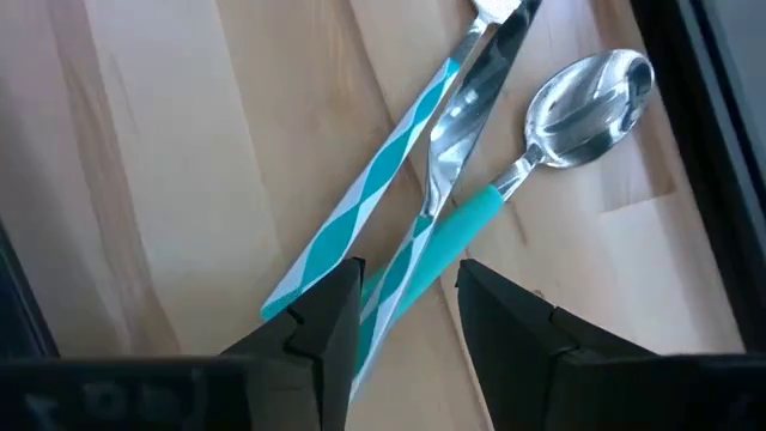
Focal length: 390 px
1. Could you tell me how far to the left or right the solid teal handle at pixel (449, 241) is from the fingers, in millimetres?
14 millimetres to the right
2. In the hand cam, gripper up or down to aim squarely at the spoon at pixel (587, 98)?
up
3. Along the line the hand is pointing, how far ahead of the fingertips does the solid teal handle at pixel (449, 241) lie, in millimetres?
roughly 34 millimetres
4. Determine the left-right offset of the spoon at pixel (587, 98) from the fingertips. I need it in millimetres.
71 millimetres to the right
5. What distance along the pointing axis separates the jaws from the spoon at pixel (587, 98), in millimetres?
roughly 63 millimetres
